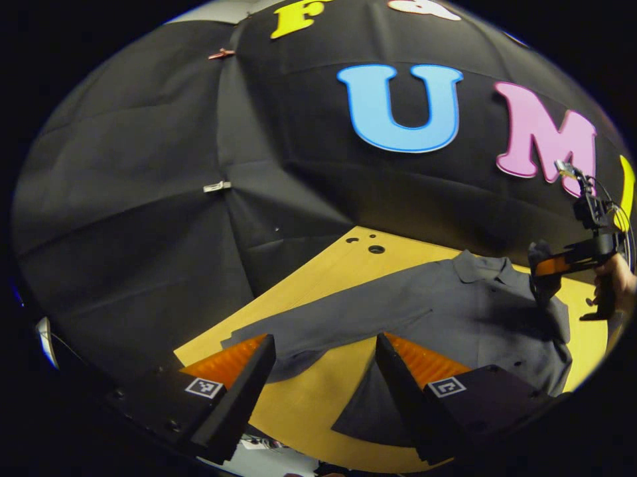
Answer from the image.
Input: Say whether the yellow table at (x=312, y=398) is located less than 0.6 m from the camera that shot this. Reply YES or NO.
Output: YES.
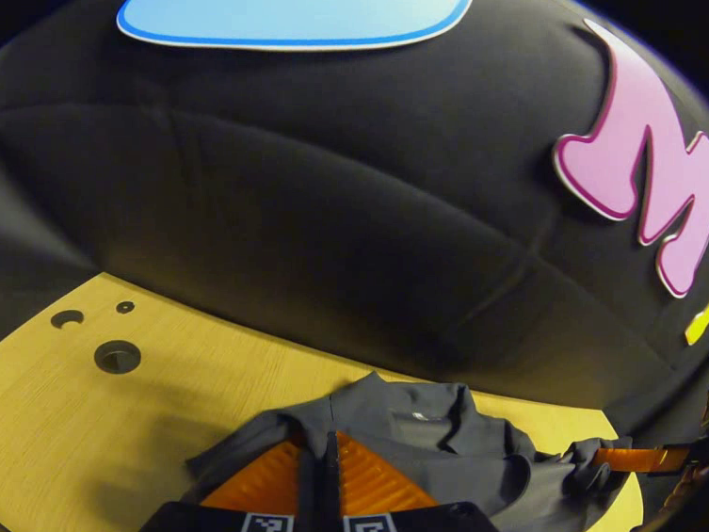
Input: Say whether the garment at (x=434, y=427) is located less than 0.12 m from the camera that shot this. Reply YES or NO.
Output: NO.
